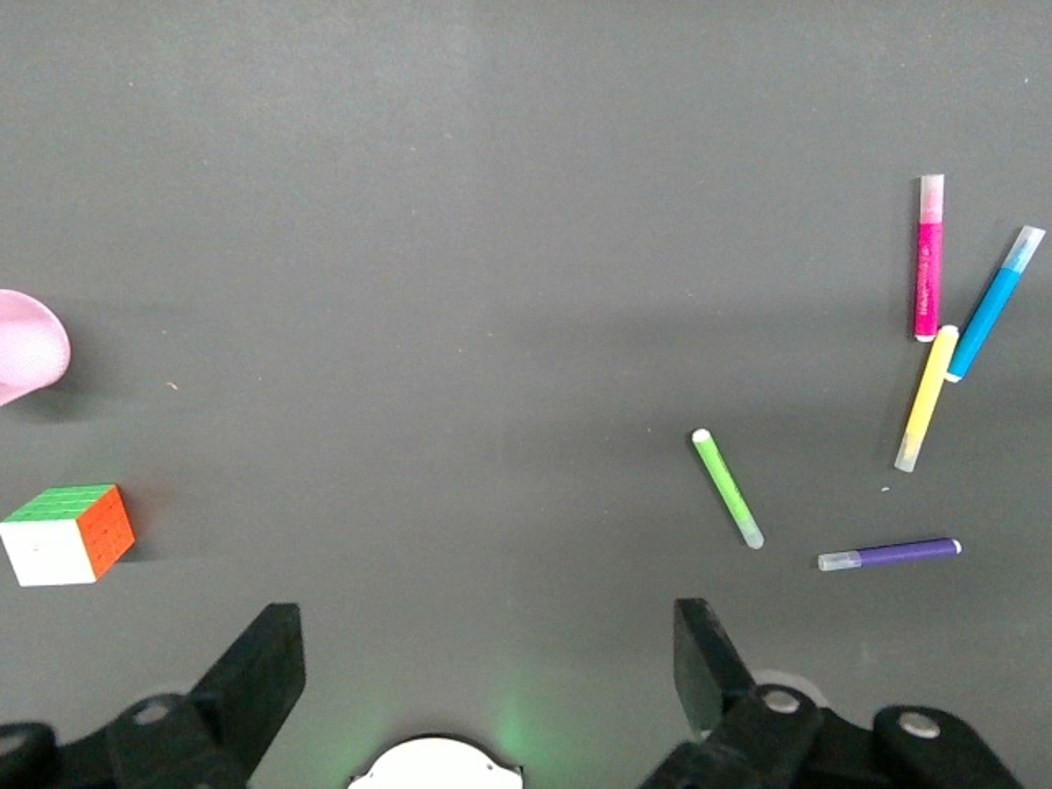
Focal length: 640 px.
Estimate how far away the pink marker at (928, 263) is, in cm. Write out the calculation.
Real size: about 13.1 cm
Opposite edges: (926, 341), (932, 175)
Size in the image = sqrt((932 - 926)^2 + (341 - 175)^2) = 166 px
Distance = focal length * real size / size in the image = 640 * 13.1 / 166 = 50.5 cm
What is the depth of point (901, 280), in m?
0.51
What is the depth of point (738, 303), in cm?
51.6
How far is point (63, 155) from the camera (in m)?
0.46
